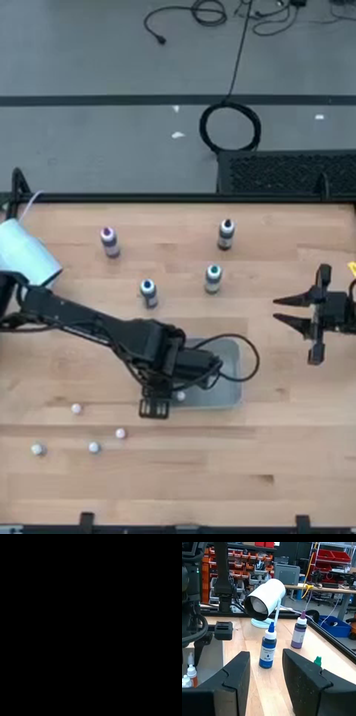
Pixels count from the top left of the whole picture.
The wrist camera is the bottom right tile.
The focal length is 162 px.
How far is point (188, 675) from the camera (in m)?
0.292
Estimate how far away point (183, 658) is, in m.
0.327
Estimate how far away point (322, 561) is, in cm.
348.5
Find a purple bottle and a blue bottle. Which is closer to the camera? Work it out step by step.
Purple bottle: at (299, 631), depth ≈ 46.0 cm
Blue bottle: at (266, 652), depth ≈ 36.9 cm
Comparison: 36.9 < 46.0
Closer to the camera: blue bottle
